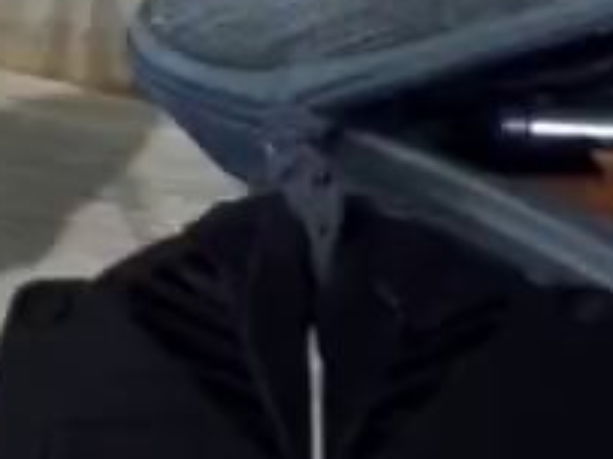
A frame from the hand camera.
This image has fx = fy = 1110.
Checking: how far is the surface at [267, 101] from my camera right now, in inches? 7.6 in
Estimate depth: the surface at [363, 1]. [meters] 0.196 m
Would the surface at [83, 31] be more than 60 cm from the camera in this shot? nope
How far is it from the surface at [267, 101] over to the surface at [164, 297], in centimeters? 4.4 cm
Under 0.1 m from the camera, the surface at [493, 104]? nope
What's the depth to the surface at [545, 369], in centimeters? 15.5 cm
